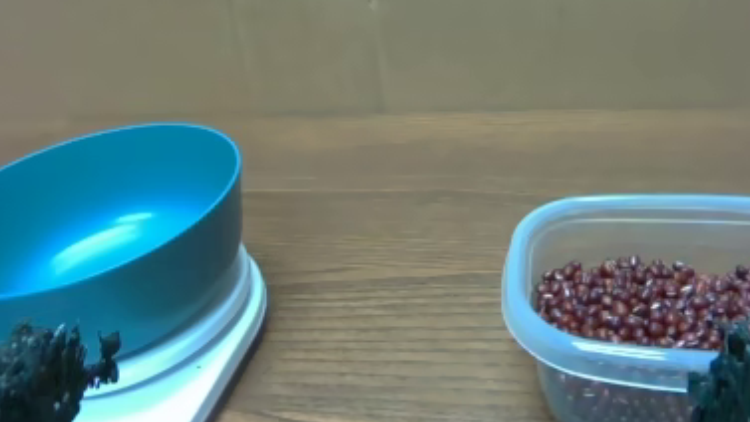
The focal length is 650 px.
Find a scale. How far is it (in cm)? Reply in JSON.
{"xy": [142, 421], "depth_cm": 30.2}
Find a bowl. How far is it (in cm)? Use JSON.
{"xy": [90, 239], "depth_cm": 40.8}
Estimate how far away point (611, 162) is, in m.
0.52
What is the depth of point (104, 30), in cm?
69.2
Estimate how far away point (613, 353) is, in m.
0.24
